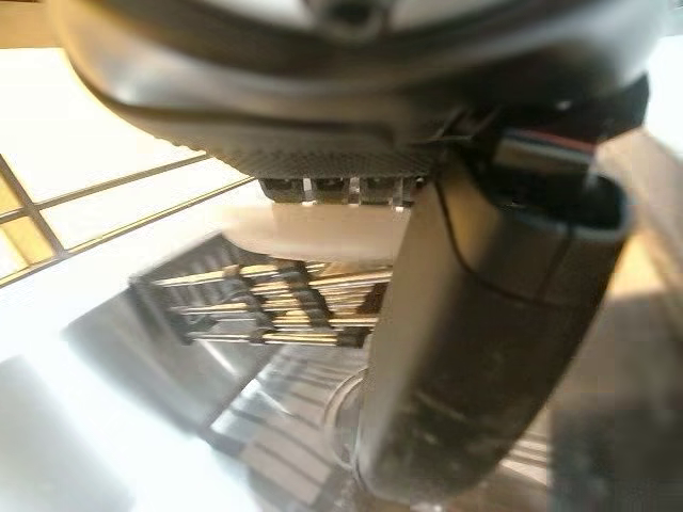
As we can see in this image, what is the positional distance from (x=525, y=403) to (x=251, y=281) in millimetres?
203

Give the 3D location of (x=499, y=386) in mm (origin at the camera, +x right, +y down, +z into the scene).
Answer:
(29, 24, 66)

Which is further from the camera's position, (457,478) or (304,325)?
(304,325)

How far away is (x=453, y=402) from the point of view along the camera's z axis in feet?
0.23

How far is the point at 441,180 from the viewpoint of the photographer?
59 mm

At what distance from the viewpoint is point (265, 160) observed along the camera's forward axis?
0.07 meters

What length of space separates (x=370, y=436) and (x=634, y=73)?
0.09m

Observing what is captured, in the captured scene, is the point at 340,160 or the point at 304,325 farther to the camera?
the point at 304,325

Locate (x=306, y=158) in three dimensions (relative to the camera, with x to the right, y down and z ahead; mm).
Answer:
(-10, -23, 69)

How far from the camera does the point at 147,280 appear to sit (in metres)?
0.34

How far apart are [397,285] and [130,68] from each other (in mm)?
61

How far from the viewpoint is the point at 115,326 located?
32.0 centimetres

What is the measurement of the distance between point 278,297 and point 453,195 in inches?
7.61

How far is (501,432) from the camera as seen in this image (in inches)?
2.84

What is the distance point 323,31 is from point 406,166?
0.101 ft

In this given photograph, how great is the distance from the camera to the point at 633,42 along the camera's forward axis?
4.2 centimetres

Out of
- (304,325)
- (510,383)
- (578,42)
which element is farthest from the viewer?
(304,325)

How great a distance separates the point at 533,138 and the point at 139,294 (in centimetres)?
37.9

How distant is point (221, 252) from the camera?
0.40 meters

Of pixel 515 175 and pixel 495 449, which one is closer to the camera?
pixel 515 175

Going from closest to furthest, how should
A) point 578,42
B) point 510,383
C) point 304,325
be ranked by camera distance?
point 578,42
point 510,383
point 304,325

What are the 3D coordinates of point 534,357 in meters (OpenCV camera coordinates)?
(0.033, 0.017, 0.061)

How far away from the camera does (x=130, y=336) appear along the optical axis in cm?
32.7
